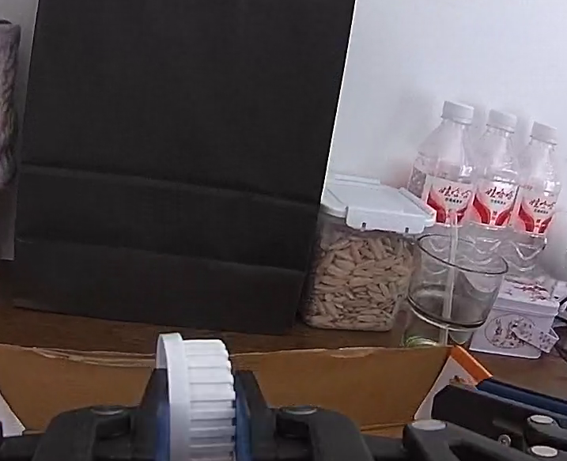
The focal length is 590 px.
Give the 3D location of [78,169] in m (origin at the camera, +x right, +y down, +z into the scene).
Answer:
(-0.166, -0.050, 0.459)

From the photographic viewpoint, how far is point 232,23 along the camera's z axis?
0.445 m

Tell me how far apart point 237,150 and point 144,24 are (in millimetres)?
127

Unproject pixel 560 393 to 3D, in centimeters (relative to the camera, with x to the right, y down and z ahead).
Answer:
(27.3, 15.4, 51.5)

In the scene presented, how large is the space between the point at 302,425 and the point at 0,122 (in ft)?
1.455

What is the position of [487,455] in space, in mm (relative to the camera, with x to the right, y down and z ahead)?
(34, 36, 88)

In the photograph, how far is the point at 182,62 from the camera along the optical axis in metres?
0.449

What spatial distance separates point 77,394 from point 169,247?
187mm

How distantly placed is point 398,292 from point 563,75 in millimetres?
342

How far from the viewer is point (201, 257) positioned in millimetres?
499

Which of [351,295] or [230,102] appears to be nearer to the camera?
[230,102]

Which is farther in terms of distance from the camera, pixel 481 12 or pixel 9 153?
pixel 481 12

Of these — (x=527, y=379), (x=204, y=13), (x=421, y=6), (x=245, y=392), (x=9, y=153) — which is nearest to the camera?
(x=245, y=392)

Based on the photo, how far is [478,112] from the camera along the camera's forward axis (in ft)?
1.996

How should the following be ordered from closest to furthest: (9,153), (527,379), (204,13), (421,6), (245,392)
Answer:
(245,392) → (204,13) → (9,153) → (527,379) → (421,6)

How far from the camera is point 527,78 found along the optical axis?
62.6 centimetres

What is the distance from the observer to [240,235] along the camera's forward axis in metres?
0.499

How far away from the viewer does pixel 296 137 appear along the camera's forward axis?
47.7 cm

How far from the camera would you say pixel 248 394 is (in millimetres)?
118

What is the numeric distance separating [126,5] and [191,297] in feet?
0.827

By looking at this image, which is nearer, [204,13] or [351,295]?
[204,13]

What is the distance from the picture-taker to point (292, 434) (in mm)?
102

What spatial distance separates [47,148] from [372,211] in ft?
0.919
